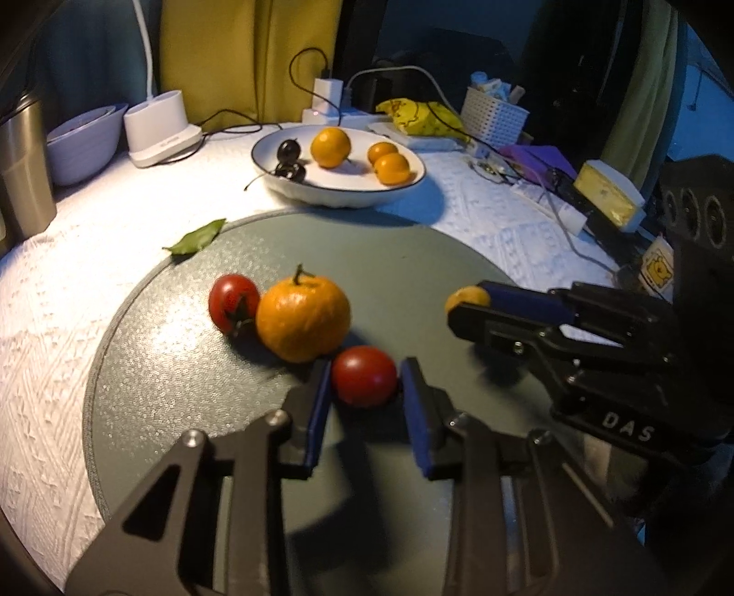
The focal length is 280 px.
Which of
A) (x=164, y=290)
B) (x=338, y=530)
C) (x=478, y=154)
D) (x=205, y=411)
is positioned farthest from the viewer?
(x=478, y=154)

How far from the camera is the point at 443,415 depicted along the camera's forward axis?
81mm

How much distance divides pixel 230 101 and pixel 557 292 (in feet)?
1.545

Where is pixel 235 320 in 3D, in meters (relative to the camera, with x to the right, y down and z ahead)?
(-0.061, 0.011, 0.121)

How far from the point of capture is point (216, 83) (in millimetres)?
277

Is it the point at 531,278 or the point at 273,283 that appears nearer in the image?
the point at 273,283

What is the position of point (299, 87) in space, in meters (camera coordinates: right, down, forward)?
(-0.097, -0.309, 0.324)

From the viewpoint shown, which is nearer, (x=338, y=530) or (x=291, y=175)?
(x=338, y=530)

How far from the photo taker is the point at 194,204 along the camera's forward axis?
0.683 ft

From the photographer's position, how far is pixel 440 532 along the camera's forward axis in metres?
0.091

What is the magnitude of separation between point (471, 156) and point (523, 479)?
0.482 meters

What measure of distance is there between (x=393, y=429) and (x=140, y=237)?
231mm

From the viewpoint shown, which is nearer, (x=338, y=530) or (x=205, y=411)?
(x=338, y=530)

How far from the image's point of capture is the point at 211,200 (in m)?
0.216

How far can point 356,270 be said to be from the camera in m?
0.187

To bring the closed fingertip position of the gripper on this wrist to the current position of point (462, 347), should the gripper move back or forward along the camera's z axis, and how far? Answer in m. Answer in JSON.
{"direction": "forward", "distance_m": 0.032}

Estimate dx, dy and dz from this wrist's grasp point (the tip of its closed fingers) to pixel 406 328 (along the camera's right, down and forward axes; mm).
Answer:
(24, -16, 34)

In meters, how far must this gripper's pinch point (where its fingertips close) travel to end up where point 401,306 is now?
0.057

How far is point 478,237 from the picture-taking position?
25.1cm

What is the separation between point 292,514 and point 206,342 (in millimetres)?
97

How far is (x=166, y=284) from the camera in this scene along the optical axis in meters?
0.149

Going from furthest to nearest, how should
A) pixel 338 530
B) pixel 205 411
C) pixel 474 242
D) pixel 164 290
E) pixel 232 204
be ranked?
pixel 474 242
pixel 232 204
pixel 164 290
pixel 205 411
pixel 338 530

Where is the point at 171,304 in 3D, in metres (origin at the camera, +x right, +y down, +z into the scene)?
(-0.117, 0.005, 0.141)

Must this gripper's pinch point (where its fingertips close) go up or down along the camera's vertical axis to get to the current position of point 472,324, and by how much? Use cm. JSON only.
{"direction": "up", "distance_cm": 2.2}

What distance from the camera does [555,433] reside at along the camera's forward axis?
5.15 inches

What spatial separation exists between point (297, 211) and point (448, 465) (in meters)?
0.209

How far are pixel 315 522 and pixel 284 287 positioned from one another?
0.341 ft
